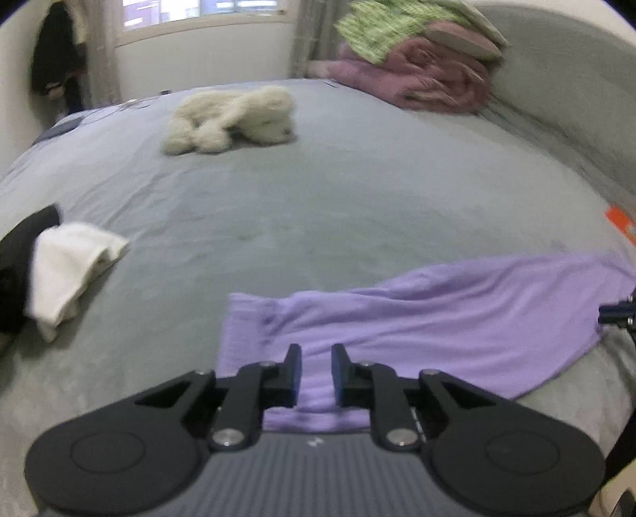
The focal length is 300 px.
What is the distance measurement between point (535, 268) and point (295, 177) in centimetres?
35.1

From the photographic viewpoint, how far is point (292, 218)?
0.340m

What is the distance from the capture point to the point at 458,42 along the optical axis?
742 millimetres

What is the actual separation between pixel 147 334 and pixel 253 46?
2.453 metres

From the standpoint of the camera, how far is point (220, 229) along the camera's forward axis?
319 mm

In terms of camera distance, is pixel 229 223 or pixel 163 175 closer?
pixel 229 223

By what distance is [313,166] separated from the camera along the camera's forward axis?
1.495 ft

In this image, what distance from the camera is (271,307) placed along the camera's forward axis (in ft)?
0.729

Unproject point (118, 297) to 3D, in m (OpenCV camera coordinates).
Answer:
(-0.184, 0.016, 0.236)

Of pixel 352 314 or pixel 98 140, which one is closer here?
pixel 352 314

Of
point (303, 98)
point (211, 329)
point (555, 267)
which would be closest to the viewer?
point (211, 329)

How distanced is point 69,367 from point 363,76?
50.06 inches

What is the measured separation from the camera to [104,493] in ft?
0.111

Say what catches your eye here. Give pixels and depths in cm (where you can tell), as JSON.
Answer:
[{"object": "white cloth", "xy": [72, 271], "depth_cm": 21.0}, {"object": "grey bed", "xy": [318, 191], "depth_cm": 39.2}, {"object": "grey headboard", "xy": [565, 92]}, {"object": "cream plush toy", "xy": [235, 119], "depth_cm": 47.1}, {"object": "lilac garment", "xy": [417, 318], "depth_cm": 23.7}]

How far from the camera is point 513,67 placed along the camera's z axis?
0.773 m

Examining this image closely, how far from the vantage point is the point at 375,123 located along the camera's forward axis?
693mm

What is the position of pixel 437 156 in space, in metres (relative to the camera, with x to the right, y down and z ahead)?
(0.259, -0.261, 0.551)

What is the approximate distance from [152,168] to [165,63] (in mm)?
2085
